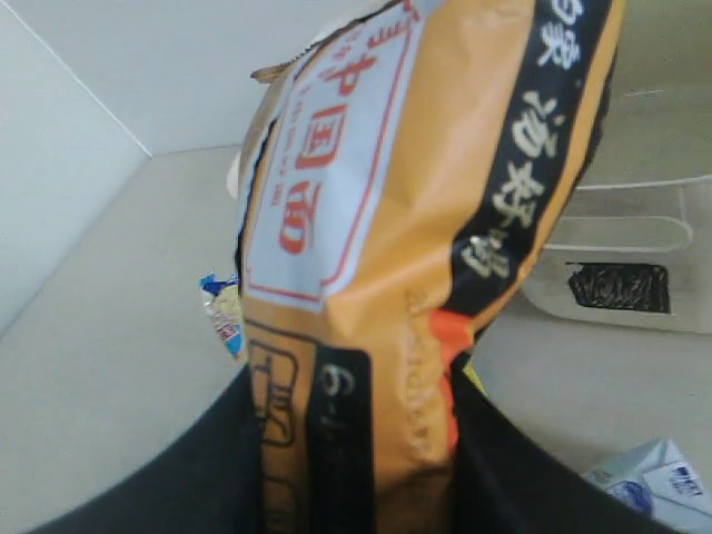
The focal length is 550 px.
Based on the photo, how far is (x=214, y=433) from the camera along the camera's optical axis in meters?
0.076

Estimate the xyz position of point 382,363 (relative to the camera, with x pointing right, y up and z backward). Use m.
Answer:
(0.004, -0.016, -0.072)

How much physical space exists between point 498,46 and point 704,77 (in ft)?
1.451

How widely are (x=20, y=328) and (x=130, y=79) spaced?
388 millimetres

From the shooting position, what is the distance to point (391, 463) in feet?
0.239

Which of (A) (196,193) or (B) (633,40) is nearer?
(B) (633,40)

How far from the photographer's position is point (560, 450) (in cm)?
32.1

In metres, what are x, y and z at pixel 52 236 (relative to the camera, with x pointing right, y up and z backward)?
(-0.466, 0.013, -0.855)

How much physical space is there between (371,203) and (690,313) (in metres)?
0.298

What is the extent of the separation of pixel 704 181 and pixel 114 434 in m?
0.516

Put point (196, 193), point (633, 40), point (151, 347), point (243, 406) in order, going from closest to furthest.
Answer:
point (243, 406) → point (633, 40) → point (151, 347) → point (196, 193)

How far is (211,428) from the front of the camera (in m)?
0.077

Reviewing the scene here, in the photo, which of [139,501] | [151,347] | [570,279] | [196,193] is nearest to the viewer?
[139,501]

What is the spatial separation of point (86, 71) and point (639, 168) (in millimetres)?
791

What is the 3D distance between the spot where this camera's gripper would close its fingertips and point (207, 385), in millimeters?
418

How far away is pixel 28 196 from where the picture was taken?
82.7 cm

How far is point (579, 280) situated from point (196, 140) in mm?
695

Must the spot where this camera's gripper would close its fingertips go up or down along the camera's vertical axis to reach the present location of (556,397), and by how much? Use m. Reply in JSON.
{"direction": "down", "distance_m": 0.063}

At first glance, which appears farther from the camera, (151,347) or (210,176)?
(210,176)

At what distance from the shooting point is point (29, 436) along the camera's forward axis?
0.588 m

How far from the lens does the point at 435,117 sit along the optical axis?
73 mm

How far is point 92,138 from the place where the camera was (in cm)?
90.1

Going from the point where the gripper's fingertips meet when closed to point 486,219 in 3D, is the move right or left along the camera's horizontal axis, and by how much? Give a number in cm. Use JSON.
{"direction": "right", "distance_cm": 1.9}

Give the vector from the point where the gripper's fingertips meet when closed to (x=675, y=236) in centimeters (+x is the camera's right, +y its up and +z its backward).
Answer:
(15.0, 3.6, -13.7)

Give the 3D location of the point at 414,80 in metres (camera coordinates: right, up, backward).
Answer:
(0.008, 0.022, -0.075)

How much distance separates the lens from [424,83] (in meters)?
0.074

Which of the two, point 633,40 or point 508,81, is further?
point 633,40
